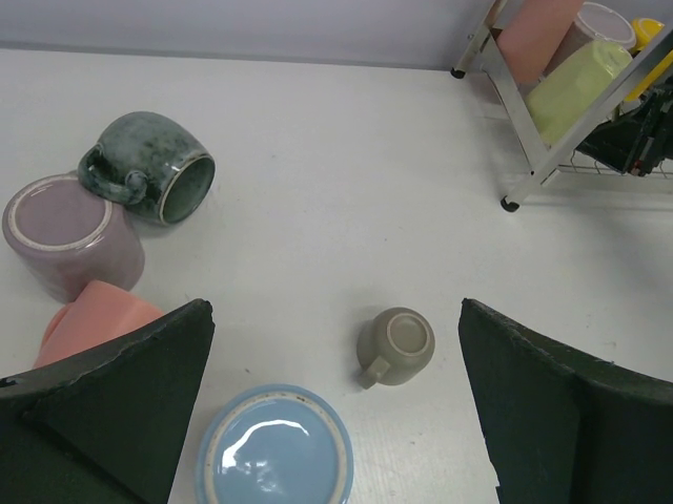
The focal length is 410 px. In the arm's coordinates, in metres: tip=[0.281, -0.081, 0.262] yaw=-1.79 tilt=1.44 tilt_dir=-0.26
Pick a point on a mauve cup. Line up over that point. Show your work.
Mauve cup: at (76, 238)
Spot straight below the gripper: (286, 401)
Error right in the picture: about -0.166 m
Error up in the picture: about 0.107 m
Picture right, in the arm's axes = (cos(yaw), sin(yaw)) = (cos(-1.79), sin(-1.79)) = (-0.217, -0.976)
Picture up, in the arm's axes = (-sin(yaw), cos(yaw)) = (0.976, -0.217)
Move = error right * picture right + error up * picture up = -0.166 * (-0.217, -0.976) + 0.107 * (0.976, -0.217) = (0.140, 0.139) m
Target = tip + move = (0.281, -0.081) + (0.140, 0.139) = (0.421, 0.058) m
Distance to move = sqrt(0.140^2 + 0.139^2) = 0.197 m
Lined up to begin with (within 0.02 m)? 0.197 >= 0.02, so no
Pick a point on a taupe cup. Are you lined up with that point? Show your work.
Taupe cup: at (395, 343)
Spot straight below the gripper: (286, 401)
Error right in the picture: about 0.093 m
Error up in the picture: about 0.060 m
Picture right, in the arm's axes = (cos(yaw), sin(yaw)) = (cos(-1.79), sin(-1.79)) = (-0.217, -0.976)
Picture up, in the arm's axes = (-sin(yaw), cos(yaw)) = (0.976, -0.217)
Move = error right * picture right + error up * picture up = 0.093 * (-0.217, -0.976) + 0.060 * (0.976, -0.217) = (0.038, -0.104) m
Target = tip + move = (0.281, -0.081) + (0.038, -0.104) = (0.319, -0.185) m
Distance to move = sqrt(0.038^2 + (-0.104)^2) = 0.111 m
Lined up (within 0.02 m)? 0.111 >= 0.02, so no
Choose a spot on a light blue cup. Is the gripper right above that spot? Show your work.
Light blue cup: at (277, 445)
Spot straight below the gripper: (286, 401)
Error right in the picture: about -0.005 m
Error up in the picture: about -0.029 m
Picture right, in the arm's axes = (cos(yaw), sin(yaw)) = (cos(-1.79), sin(-1.79)) = (-0.217, -0.976)
Picture up, in the arm's axes = (-sin(yaw), cos(yaw)) = (0.976, -0.217)
Move = error right * picture right + error up * picture up = -0.005 * (-0.217, -0.976) + (-0.029) * (0.976, -0.217) = (-0.027, 0.011) m
Target = tip + move = (0.281, -0.081) + (-0.027, 0.011) = (0.254, -0.070) m
Distance to move = sqrt((-0.027)^2 + 0.011^2) = 0.029 m
Lined up (within 0.02 m)? 0.029 >= 0.02, so no
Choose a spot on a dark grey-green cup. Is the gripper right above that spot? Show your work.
Dark grey-green cup: at (148, 165)
Spot straight below the gripper: (286, 401)
Error right in the picture: about -0.132 m
Error up in the picture: about 0.184 m
Picture right, in the arm's axes = (cos(yaw), sin(yaw)) = (cos(-1.79), sin(-1.79)) = (-0.217, -0.976)
Picture up, in the arm's axes = (-sin(yaw), cos(yaw)) = (0.976, -0.217)
Move = error right * picture right + error up * picture up = -0.132 * (-0.217, -0.976) + 0.184 * (0.976, -0.217) = (0.208, 0.089) m
Target = tip + move = (0.281, -0.081) + (0.208, 0.089) = (0.489, 0.008) m
Distance to move = sqrt(0.208^2 + 0.089^2) = 0.226 m
Lined up (within 0.02 m)? 0.226 >= 0.02, so no
